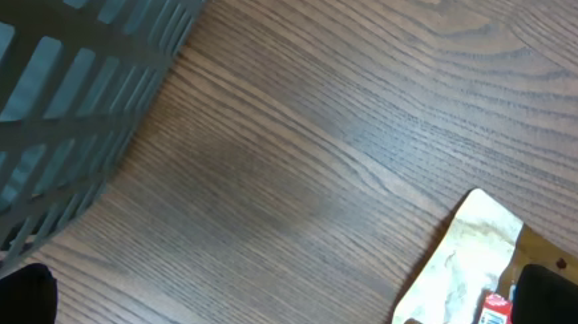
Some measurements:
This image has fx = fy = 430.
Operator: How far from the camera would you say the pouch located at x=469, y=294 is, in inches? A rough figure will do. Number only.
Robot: 12
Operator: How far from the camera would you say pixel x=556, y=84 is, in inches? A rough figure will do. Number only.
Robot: 12
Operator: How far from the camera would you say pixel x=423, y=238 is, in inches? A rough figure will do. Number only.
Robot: 12
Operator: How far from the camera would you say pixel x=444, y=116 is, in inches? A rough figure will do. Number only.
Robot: 12
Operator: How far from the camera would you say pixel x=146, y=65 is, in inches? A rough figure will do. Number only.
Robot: 9
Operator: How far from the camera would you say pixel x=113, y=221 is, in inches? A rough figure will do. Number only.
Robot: 12
